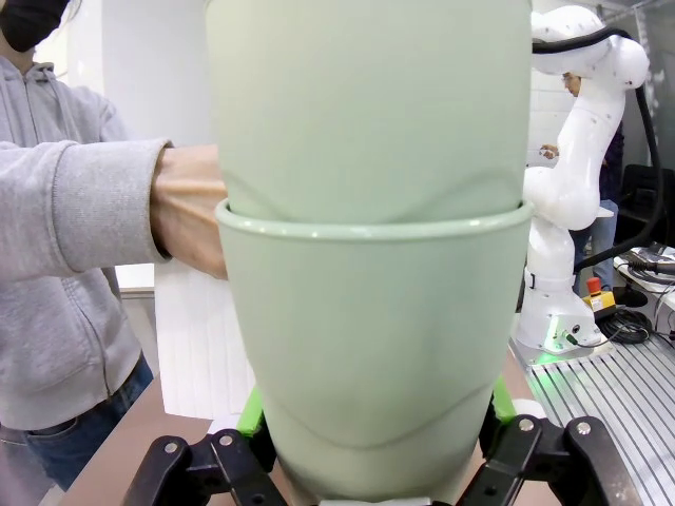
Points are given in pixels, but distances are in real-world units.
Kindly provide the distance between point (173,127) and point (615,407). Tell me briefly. Close to 265.0 cm.
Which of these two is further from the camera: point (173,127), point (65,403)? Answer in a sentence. I'd go with point (173,127).
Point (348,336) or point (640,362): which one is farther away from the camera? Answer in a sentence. Point (640,362), it's more distant.
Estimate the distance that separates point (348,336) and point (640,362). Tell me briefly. About 91.5 cm, straight-line.
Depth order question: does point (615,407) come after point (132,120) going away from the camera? No
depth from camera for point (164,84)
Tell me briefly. 213.3 cm or so.
